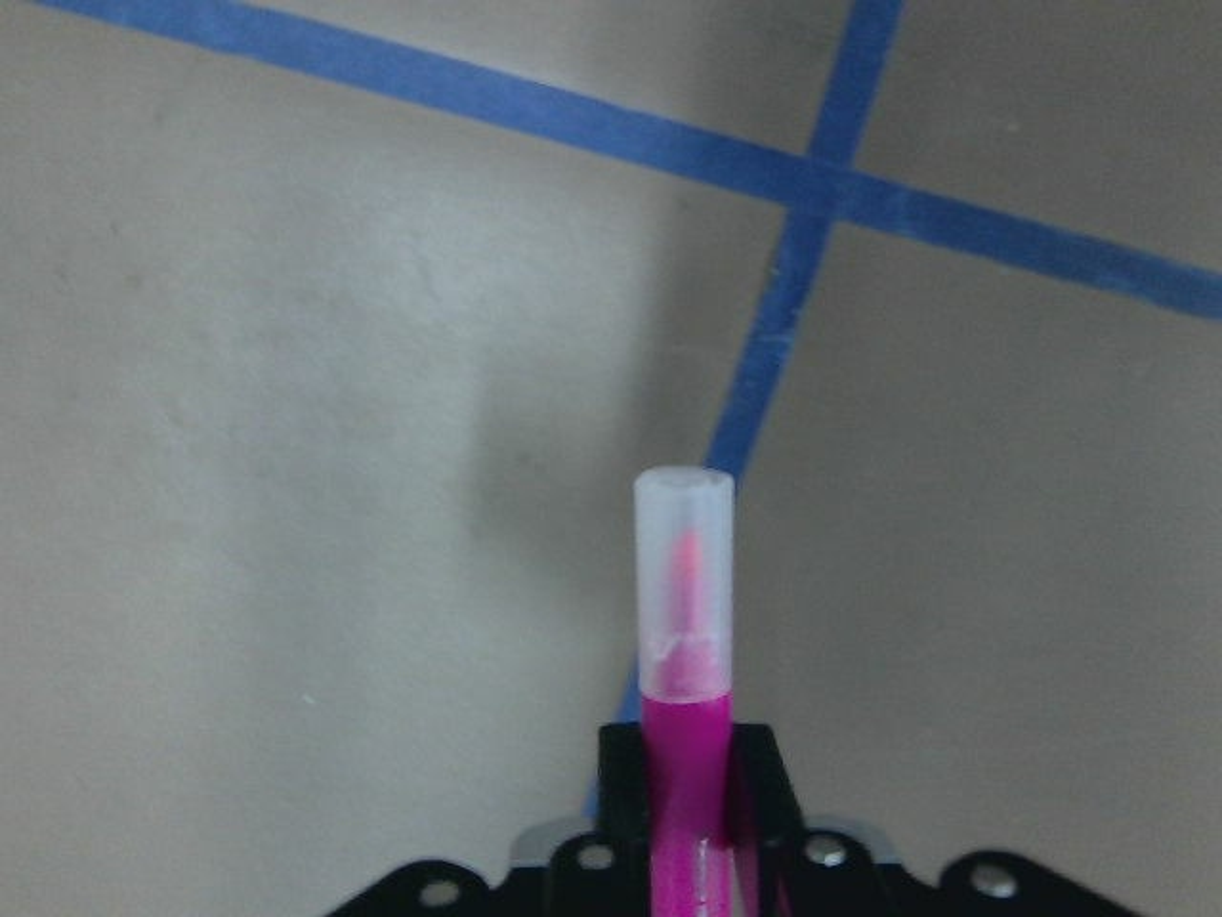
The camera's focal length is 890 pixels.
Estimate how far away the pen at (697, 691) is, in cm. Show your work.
Actual size ≈ 1.4 cm
Endpoints: (642, 691), (730, 691)
Size in the image = 730 − 642 = 88 px
Distance = focal length × actual size ÷ size in the image = 890 × 1.4 ÷ 88 = 14.2 cm
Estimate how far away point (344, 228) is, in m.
0.182
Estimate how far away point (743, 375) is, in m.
0.196
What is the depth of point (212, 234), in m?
0.181
